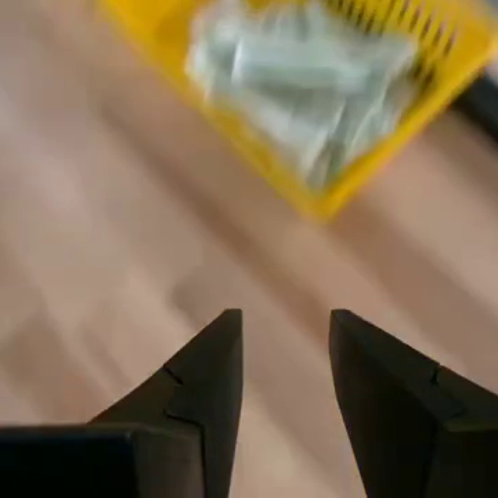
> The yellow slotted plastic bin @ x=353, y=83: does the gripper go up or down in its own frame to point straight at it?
up
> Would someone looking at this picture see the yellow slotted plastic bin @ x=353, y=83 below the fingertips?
nope
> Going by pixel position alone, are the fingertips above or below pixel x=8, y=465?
above
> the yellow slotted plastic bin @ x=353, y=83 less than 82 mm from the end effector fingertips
nope
